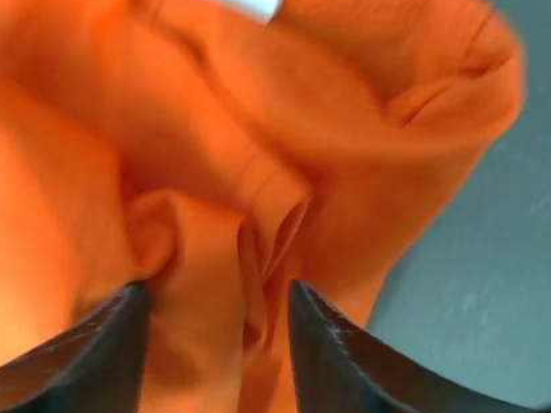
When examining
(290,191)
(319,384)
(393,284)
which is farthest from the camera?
(393,284)

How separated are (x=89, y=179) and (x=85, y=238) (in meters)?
0.016

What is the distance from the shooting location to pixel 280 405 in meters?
0.190

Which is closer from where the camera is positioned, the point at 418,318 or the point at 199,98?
the point at 199,98

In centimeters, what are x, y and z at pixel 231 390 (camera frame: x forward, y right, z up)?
(15.0, -1.3, -5.4)

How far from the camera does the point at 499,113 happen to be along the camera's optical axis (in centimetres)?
11.9

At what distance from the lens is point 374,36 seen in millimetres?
147

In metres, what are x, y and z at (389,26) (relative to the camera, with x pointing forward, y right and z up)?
(0.145, 0.030, 0.048)

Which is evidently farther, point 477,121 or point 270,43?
point 270,43

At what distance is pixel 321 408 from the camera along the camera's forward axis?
0.101 m

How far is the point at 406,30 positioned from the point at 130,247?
3.66 inches

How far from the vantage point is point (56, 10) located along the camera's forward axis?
15.8 centimetres

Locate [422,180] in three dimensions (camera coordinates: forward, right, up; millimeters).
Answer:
(127, 34, 6)

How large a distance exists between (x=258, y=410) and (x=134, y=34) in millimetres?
134

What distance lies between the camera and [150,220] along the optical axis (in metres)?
0.140

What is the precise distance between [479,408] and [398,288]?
111mm

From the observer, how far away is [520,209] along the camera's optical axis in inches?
6.21

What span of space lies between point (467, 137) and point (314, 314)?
0.168 feet

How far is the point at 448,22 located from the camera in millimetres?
135

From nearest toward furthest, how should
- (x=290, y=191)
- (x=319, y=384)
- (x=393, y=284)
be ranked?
(x=319, y=384)
(x=290, y=191)
(x=393, y=284)

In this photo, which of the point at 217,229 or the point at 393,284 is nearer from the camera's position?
the point at 217,229

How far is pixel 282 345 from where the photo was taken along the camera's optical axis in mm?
172
